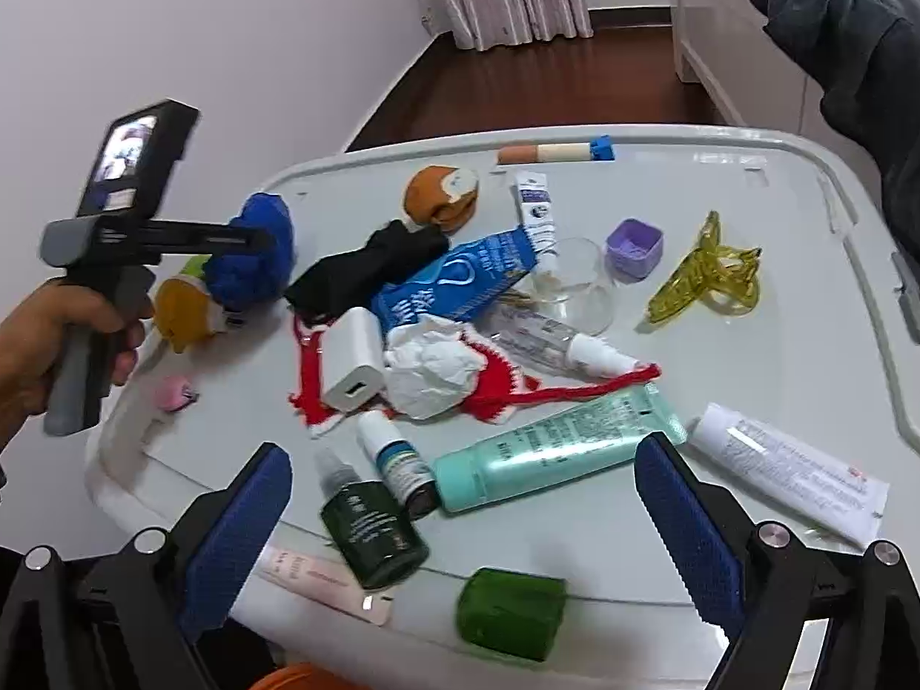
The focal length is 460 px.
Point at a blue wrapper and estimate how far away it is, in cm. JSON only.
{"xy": [473, 273], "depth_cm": 26.2}
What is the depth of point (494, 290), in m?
0.26
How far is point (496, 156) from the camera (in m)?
0.41
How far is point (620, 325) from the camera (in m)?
0.26
